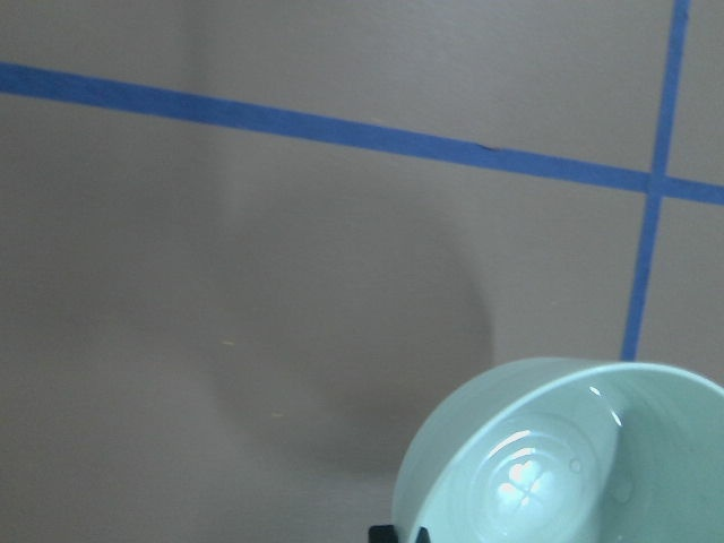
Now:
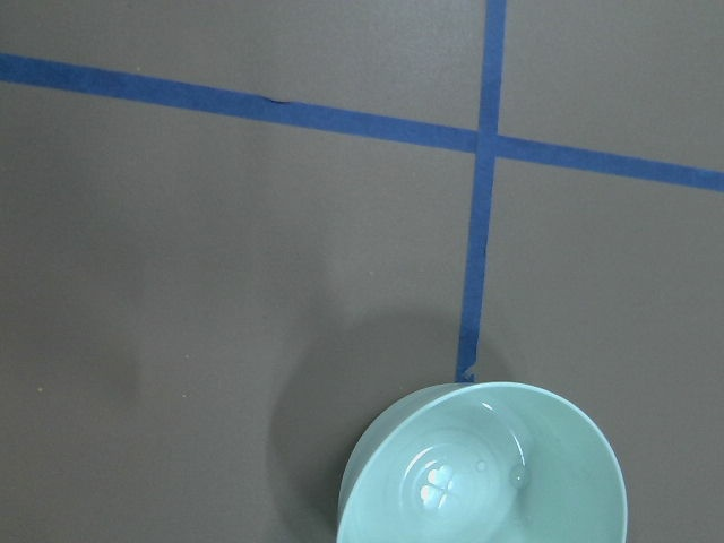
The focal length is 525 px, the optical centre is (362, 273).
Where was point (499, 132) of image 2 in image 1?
[667, 174]
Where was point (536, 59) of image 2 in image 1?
[703, 106]
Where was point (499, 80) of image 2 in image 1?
[671, 126]
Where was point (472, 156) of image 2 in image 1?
[643, 196]
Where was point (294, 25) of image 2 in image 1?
[507, 76]
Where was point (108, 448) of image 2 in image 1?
[335, 461]
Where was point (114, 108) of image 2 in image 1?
[354, 156]
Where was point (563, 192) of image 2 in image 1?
[714, 228]
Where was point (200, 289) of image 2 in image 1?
[416, 320]
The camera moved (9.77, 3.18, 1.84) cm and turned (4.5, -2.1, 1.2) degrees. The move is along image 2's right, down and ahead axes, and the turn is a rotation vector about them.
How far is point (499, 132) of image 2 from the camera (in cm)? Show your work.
Same point in image 1: (667, 174)
Lens distortion: small
Without the rotation = (667, 174) rotated by (-4.5, 2.1, -1.2) degrees = (688, 208)
Parallax in x = 688 - 499 = 189 px
Pixels from centre = 688 - 362 = 326 px
Depth = (focal length * move right - pixels from centre * move ahead) / parallax = (525 * 9.77 - 326 * 1.84) / 189 = (5129.25 - 599.84) / 189 = 4529.41 / 189 = 24.0 cm
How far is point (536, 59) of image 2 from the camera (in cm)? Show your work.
Same point in image 1: (703, 106)
Lens distortion: small
Without the rotation = (703, 106) rotated by (-4.5, 2.1, -1.2) degrees = (720, 140)
Parallax in x = 720 - 536 = 184 px
Pixels from centre = 720 - 362 = 358 px
Depth = (focal length * move right - pixels from centre * move ahead) / parallax = (525 * 9.77 - 358 * 1.84) / 184 = (5129.25 - 658.72) / 184 = 4470.53 / 184 = 24.3 cm
